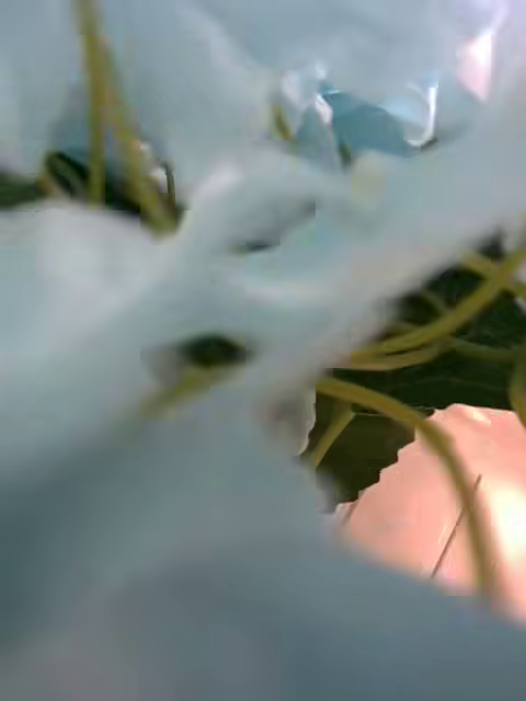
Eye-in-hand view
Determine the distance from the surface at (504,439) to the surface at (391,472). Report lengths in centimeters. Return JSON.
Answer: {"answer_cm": 6.4}
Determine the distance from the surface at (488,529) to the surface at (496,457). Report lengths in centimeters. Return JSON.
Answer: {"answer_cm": 3.7}
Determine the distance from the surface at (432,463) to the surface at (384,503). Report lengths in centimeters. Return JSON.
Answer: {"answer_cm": 3.3}
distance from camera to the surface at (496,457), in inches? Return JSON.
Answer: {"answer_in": 8.8}
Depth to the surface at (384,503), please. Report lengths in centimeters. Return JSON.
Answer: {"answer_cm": 21.3}
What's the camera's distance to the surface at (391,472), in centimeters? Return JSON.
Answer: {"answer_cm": 21.9}
